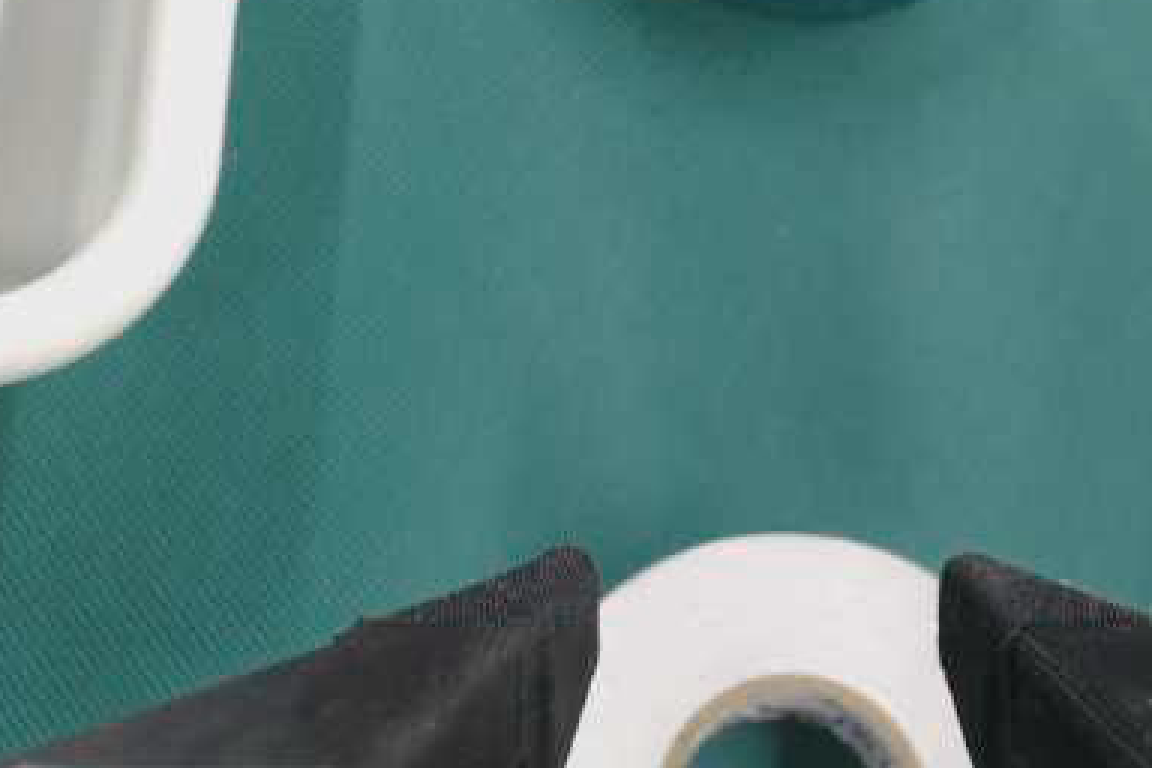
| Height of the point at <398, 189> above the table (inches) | 0 |
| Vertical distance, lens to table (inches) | 11 |
